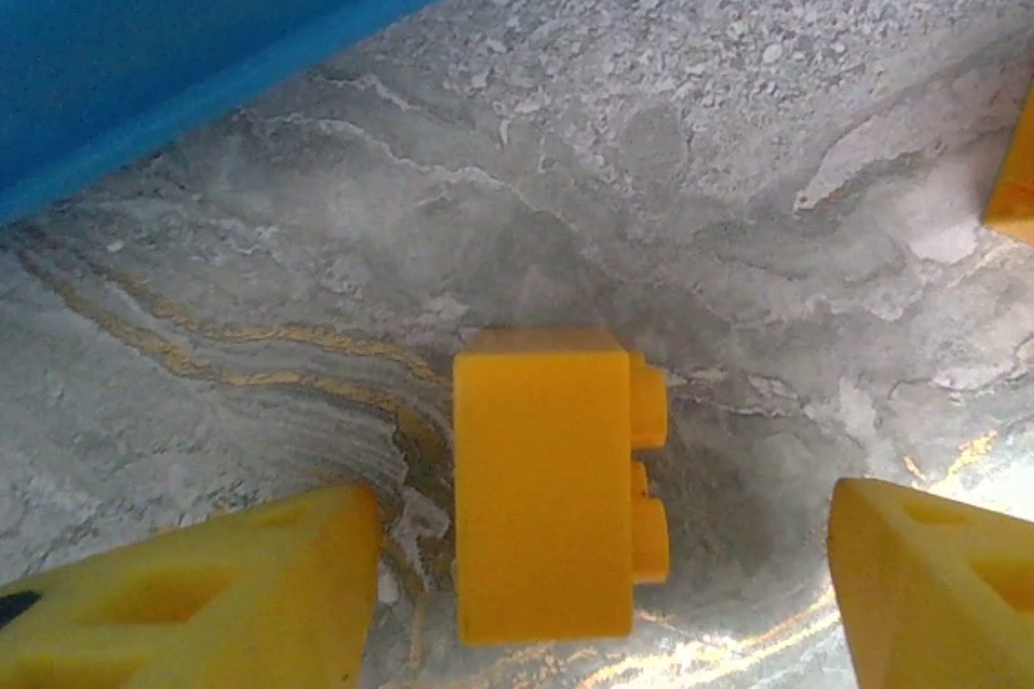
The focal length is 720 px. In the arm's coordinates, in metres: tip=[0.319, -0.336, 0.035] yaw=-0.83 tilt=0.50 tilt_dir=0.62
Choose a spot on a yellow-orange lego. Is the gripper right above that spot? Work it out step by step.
Yellow-orange lego: at (546, 480)
Going straight down, the gripper lands at: (600, 522)
Offset right in the image ~ -0.007 m
Offset up in the image ~ 0.009 m
Image right, in the arm's axes = (cos(yaw), sin(yaw)) = (cos(-0.83), sin(-0.83)) = (0.675, -0.738)
Image up, in the arm's axes = (-sin(yaw), cos(yaw)) = (0.738, 0.675)
Move = offset right * image right + offset up * image up = -0.007 * (0.675, -0.738) + 0.009 * (0.738, 0.675) = (0.002, 0.011) m
Goal = tip + move = (0.319, -0.336) + (0.002, 0.011) = (0.321, -0.325) m
Distance to move = sqrt(0.002**2 + 0.011**2) = 0.011 m
Lined up (within 0.02 m)? 0.011 < 0.02, so yes
